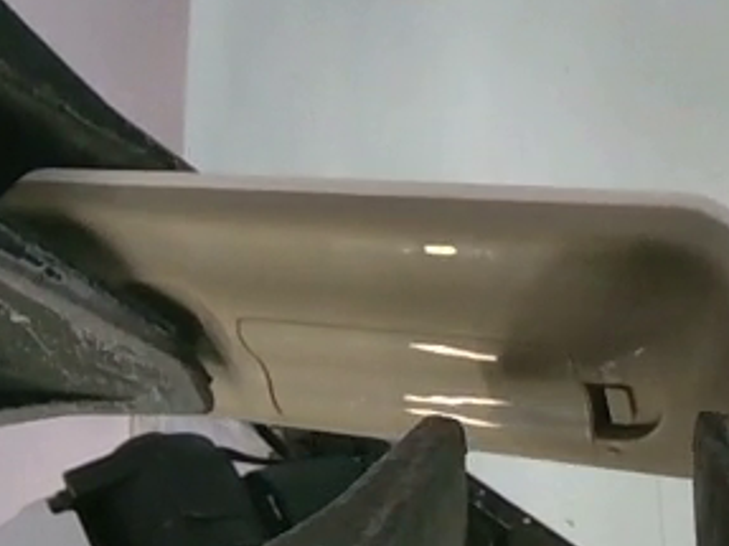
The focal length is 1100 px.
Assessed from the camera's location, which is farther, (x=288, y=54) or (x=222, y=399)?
(x=288, y=54)

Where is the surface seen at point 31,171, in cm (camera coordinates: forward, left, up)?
(19.4, 5.3, 1.6)

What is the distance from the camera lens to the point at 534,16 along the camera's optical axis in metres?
0.45

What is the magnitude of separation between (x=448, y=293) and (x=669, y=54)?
10.55 inches

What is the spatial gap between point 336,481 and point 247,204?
1.305 feet

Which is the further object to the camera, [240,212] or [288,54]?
[288,54]

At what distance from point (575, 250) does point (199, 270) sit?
6.2 cm

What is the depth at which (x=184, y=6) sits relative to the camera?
755 mm

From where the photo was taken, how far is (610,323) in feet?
0.48

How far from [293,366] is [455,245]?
39 mm

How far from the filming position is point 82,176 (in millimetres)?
190

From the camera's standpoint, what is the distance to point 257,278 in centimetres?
17.2

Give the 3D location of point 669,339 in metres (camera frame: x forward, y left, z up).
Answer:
(0.143, -0.041, -0.009)

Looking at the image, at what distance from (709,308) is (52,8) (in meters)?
0.66

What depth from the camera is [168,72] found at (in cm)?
76.5

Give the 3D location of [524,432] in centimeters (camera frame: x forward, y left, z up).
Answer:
(16.1, -2.4, -2.4)

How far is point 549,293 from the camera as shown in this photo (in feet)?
0.48

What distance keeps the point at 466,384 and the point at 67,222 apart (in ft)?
0.23

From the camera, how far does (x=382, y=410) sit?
0.17 meters

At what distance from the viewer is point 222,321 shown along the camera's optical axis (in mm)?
179
